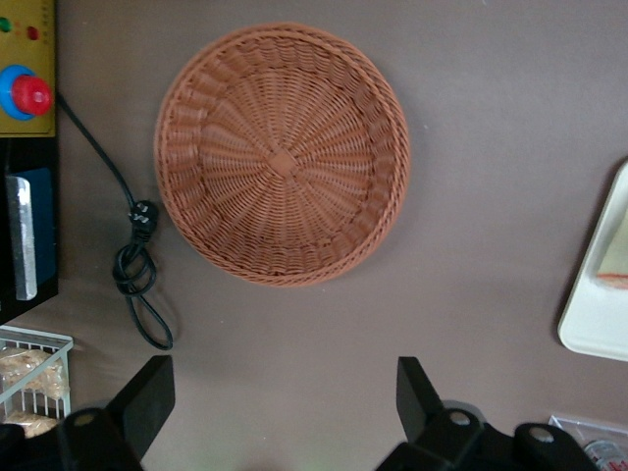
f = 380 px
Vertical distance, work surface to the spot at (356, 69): 6 centimeters
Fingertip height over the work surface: 35 centimeters
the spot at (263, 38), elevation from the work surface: 5 centimeters
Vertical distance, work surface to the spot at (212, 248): 5 centimeters
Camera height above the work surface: 49 centimeters
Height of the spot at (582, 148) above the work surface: 0 centimeters
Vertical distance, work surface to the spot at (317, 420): 0 centimeters
